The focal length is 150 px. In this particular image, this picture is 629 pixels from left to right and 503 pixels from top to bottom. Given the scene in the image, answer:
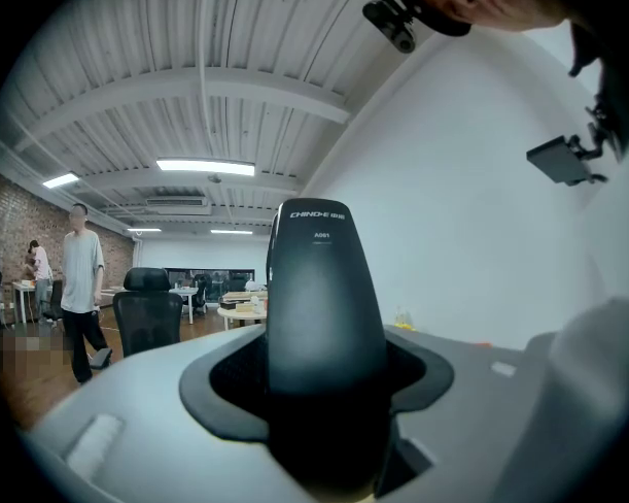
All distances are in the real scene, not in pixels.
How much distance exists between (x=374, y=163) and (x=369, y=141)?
263mm

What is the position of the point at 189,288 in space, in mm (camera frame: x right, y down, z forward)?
(-3214, 939, 3351)

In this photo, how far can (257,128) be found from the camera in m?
1.64

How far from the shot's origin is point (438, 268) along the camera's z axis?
70.9 cm

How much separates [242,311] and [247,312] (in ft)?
0.23

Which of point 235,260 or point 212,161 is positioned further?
point 235,260

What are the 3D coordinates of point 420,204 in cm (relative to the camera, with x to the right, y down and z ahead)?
(64.8, -28.9, 81.5)

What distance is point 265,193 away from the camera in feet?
11.07

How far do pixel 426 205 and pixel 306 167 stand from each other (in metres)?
2.21

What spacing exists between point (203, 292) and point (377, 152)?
4618 millimetres

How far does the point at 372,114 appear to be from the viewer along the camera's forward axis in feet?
3.71

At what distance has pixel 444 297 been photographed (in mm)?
659

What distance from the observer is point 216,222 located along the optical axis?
4.20 meters

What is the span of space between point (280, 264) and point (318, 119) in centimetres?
223.3

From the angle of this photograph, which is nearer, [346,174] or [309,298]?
[309,298]

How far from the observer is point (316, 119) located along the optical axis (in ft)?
5.21

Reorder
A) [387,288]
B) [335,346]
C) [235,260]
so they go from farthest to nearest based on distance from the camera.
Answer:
[235,260], [387,288], [335,346]

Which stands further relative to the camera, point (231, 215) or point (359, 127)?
point (231, 215)

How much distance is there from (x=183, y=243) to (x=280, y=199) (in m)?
3.11

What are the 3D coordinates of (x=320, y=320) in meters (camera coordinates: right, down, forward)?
(0.003, 0.037, 0.080)

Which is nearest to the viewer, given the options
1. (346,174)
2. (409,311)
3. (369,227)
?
(409,311)

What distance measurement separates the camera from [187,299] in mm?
3143

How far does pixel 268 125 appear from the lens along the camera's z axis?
1621 mm
